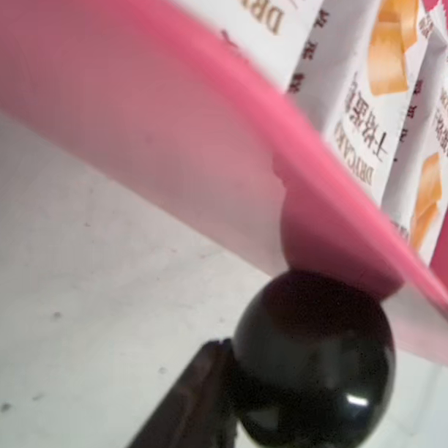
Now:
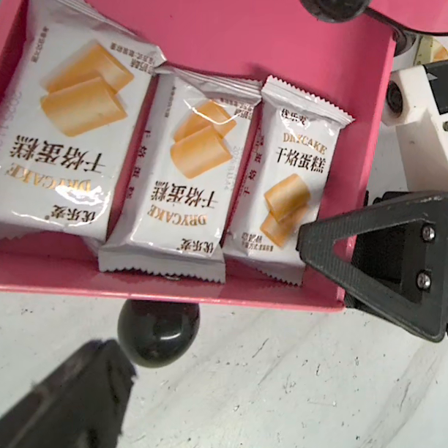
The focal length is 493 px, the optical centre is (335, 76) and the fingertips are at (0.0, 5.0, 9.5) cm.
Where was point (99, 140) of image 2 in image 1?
out of view
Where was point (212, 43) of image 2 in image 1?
out of view
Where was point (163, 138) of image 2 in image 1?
[371, 2]
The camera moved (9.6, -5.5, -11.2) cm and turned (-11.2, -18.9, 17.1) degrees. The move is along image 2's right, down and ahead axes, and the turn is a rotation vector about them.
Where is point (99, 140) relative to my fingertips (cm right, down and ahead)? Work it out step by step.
In image 1: out of view, so can't triangulate
Estimated depth ≈ 17.9 cm
Right of the camera = (x − centre x) × depth ÷ focal length = (99 − 335) × 17.9 ÷ 493 = -8.6 cm
Down from the camera = (y − centre y) × depth ÷ focal length = (140 − 76) × 17.9 ÷ 493 = 2.3 cm
From the fingertips = (right, down, depth) − fingertips = (-8.6, 2.3, 17.9) − (0.0, 5.0, 9.5) = (-8.6, -2.7, 8.4) cm
If I closed now, would that point be between the fingertips? no
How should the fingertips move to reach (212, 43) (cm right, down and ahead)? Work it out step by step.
In image 1: out of view, so can't triangulate
Estimated depth ≈ 22.1 cm
Right of the camera = (x − centre x) × depth ÷ focal length = (212 − 335) × 22.1 ÷ 493 = -5.5 cm
Down from the camera = (y − centre y) × depth ÷ focal length = (43 − 76) × 22.1 ÷ 493 = -1.5 cm
From the fingertips = (right, down, depth) − fingertips = (-5.5, -1.5, 22.1) − (0.0, 5.0, 9.5) = (-5.5, -6.5, 12.6) cm
If I closed now, would that point be between the fingertips? no
